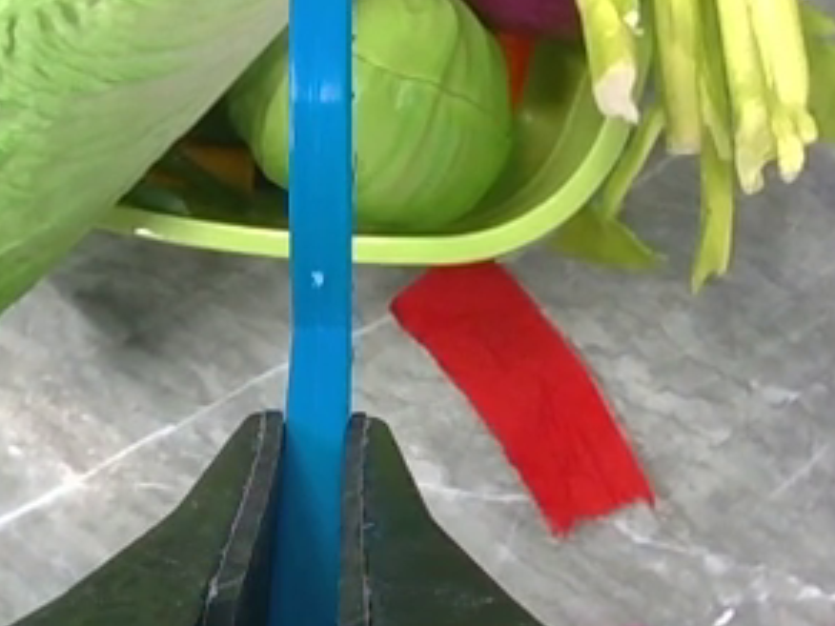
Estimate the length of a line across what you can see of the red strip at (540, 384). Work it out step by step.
True size ≈ 4.3 cm
Endpoints: (486, 425), (578, 357)
Apparent size = √((578 - 486)² + (425 - 357)²) = 114 px
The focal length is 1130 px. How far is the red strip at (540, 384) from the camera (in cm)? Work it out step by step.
Distance from the camera = focal length × true size / apparent size = 1130 × 4.3 / 114 = 42.6 cm
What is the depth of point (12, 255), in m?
0.325
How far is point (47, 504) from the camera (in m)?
0.441
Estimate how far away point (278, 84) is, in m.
0.343
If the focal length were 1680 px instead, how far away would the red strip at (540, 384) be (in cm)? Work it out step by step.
Distance from the camera = focal length × true size / apparent size = 1680 × 4.3 / 114 = 63.4 cm
